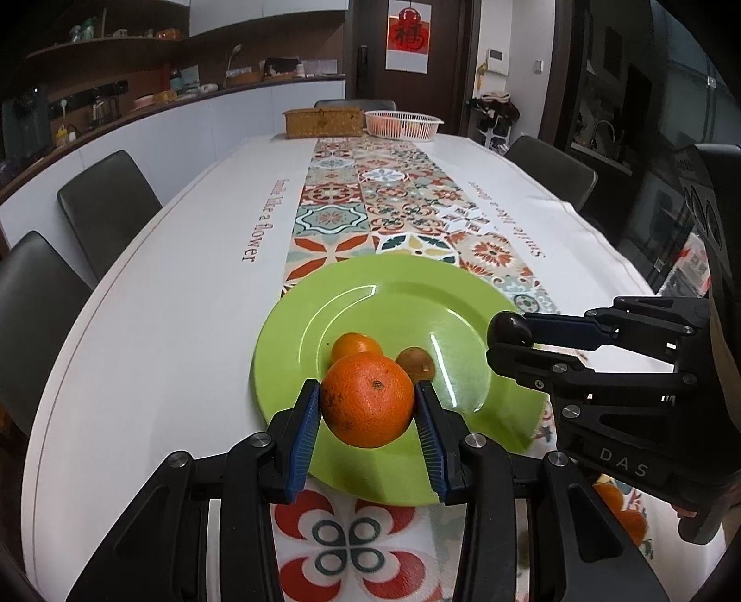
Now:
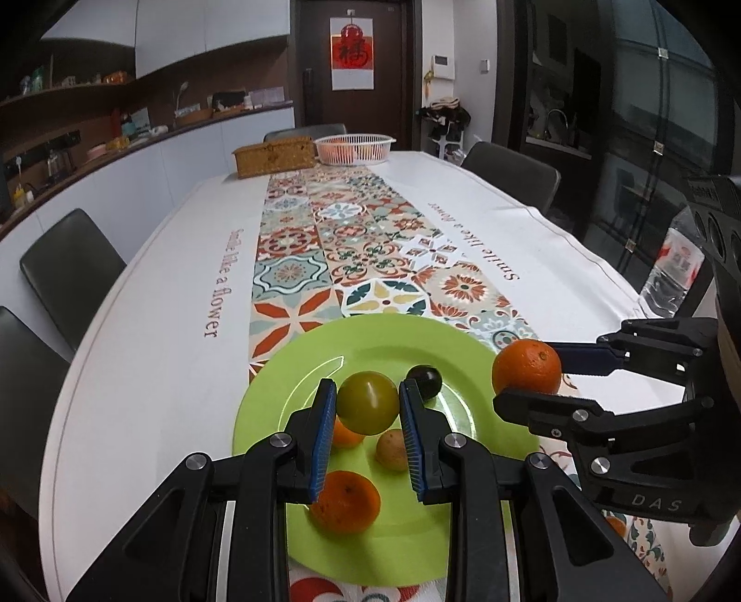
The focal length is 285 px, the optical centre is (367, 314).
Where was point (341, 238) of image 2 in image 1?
[382, 197]
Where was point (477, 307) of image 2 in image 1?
[502, 271]
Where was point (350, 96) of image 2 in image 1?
[403, 77]
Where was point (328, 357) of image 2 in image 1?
[358, 284]
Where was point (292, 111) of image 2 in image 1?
[343, 84]
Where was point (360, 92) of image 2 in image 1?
[413, 75]
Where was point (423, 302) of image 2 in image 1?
[452, 258]
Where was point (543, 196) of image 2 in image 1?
[579, 193]
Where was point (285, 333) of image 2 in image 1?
[320, 264]
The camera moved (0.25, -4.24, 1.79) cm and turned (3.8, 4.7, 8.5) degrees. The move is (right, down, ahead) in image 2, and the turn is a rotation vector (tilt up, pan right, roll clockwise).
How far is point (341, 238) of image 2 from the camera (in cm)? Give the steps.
Match in image 1: (382, 197)
Lens distortion: too large to triangulate
Depth by eye ~ 41.6 cm
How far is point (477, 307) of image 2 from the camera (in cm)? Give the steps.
Match in image 1: (502, 271)
Lens distortion: too large to triangulate
Depth by eye ~ 29.8 cm
